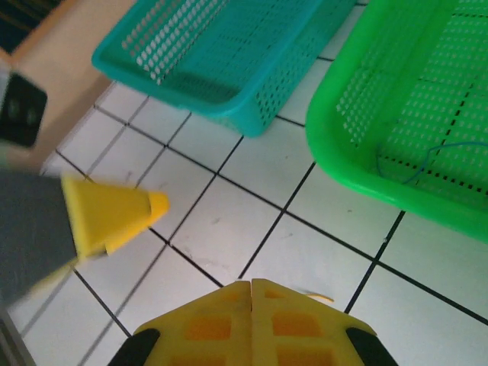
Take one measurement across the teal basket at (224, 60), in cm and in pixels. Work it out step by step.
True span ~ 25.9 cm
Edge pixels: (97, 68), (309, 68)
Apparent span = 309 - 97 = 212 px
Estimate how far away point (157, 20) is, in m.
0.425
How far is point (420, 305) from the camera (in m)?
0.241
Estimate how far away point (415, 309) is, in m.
0.241
